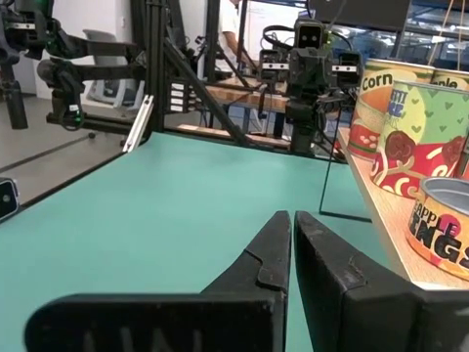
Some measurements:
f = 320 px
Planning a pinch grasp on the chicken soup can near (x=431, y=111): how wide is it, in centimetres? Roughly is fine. 6 cm.
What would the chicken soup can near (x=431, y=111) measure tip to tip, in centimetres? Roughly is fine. 8 cm.
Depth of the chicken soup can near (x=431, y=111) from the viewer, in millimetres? 221 mm.
